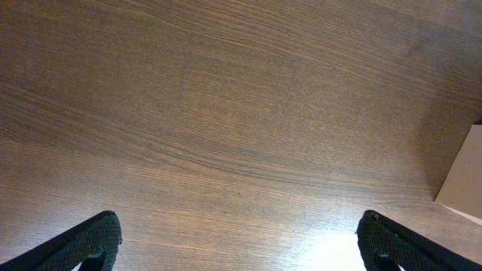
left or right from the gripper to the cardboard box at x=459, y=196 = right
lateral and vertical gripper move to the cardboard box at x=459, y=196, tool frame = right 320mm and down 164mm
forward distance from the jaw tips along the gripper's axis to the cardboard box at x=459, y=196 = 210mm
